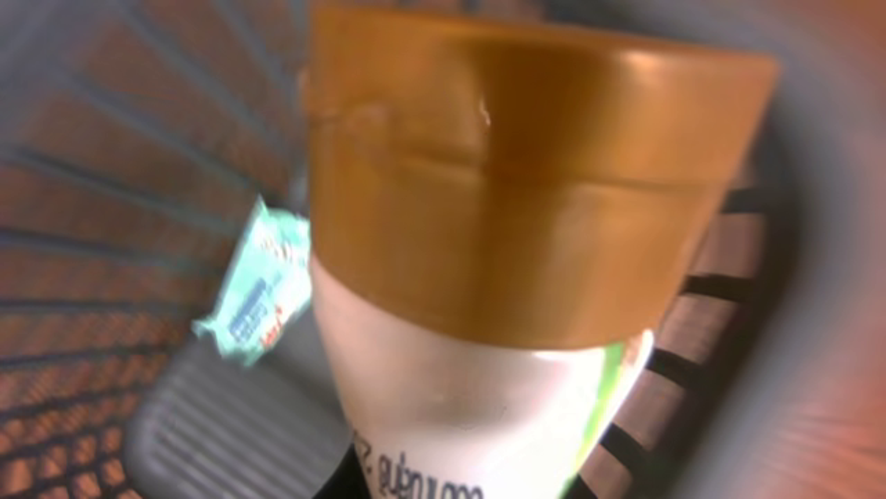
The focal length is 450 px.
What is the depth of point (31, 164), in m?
0.19
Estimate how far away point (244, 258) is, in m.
0.37
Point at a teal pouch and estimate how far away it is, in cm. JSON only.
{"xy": [266, 290], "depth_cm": 36.2}
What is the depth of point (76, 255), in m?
0.23
